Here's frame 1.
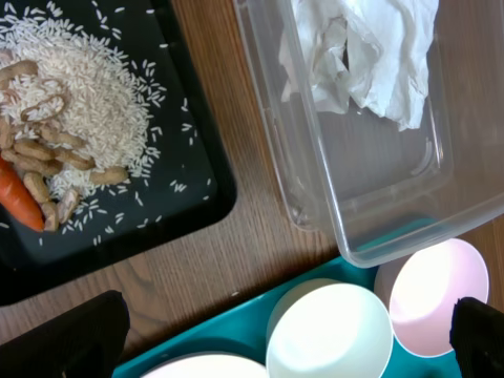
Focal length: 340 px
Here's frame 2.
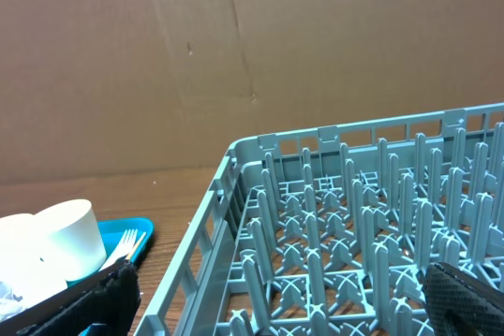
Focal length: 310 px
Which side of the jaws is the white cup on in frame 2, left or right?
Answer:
left
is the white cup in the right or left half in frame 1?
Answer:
right
